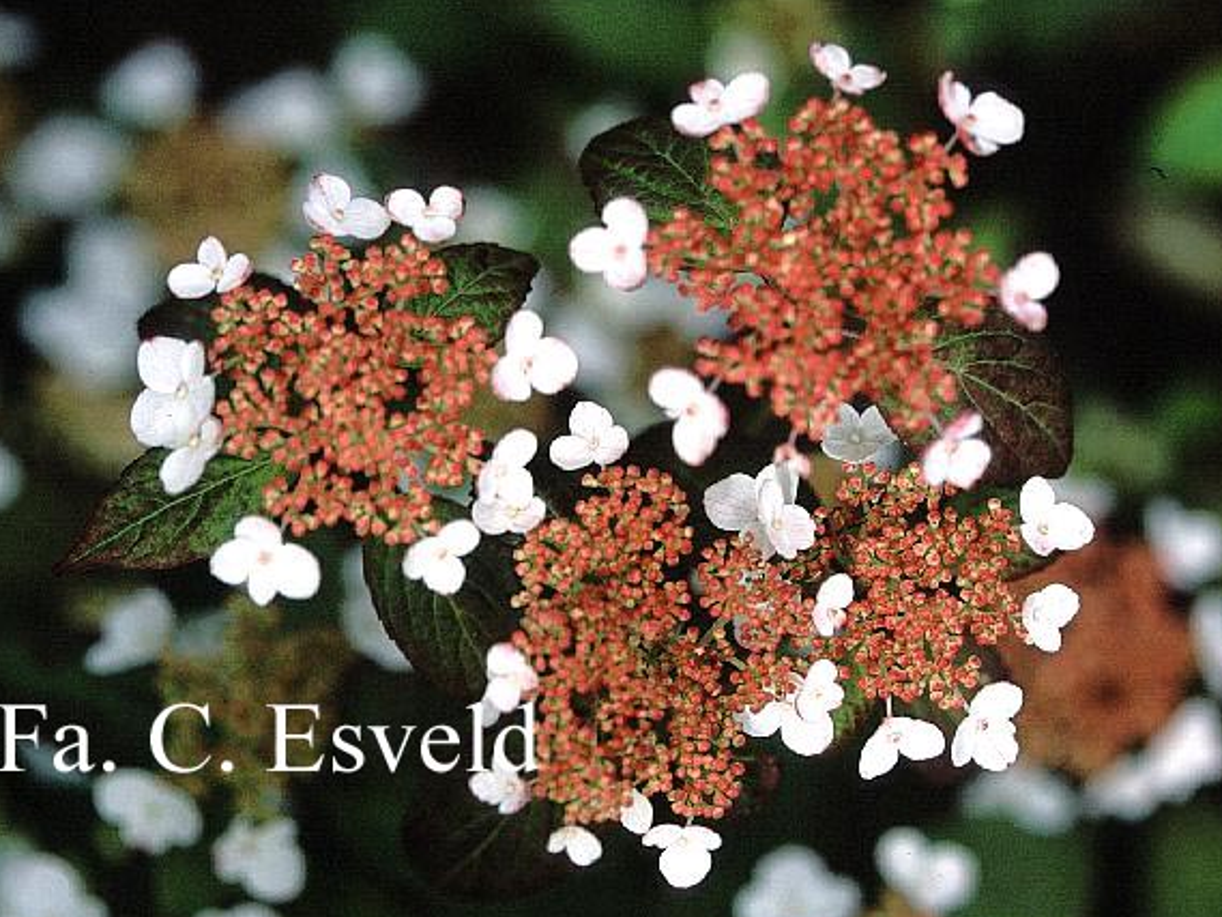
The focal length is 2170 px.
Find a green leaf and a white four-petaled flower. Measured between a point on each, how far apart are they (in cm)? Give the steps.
Green leaf: at (166, 516), depth: about 37.2 cm
White four-petaled flower: at (265, 563), depth: about 36.5 cm
Gap across the image: about 2.0 cm
Depth gap = 37.2 - 36.5 = 0.7 cm
Total distance = sqrt(gap across the image^2 + depth gap^2) = sqrt(2.0^2 + 0.7^2) = 2.1 cm
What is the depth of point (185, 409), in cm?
36.3
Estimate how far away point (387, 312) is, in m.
0.373
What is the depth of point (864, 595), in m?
0.381
